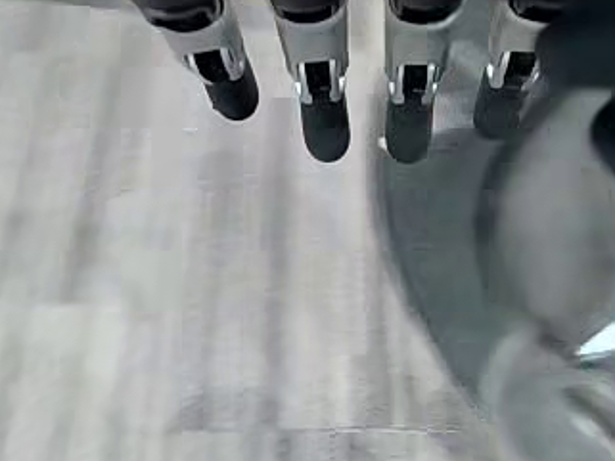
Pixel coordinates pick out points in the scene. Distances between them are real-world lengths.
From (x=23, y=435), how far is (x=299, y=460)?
9.24 inches

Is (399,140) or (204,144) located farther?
(204,144)

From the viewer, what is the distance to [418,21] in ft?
0.372

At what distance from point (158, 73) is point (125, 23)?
8.1cm

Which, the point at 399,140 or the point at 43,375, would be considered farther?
the point at 43,375

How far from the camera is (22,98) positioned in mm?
684

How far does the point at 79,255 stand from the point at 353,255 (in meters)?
0.272

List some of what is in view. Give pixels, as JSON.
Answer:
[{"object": "door", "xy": [575, 337]}]

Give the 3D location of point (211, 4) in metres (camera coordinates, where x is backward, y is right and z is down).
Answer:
(-0.105, -0.016, -0.038)

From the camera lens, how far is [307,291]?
0.622 m

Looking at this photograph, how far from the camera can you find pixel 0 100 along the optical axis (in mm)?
679

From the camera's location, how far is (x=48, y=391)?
21.71 inches

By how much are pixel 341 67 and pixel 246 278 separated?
48.6 cm

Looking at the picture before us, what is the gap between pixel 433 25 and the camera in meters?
0.117

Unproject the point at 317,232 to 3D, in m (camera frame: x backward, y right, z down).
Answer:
(-0.655, 0.012, 0.002)

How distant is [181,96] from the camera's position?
71.4cm

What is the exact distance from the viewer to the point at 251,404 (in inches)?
22.18

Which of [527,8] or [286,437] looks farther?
[286,437]
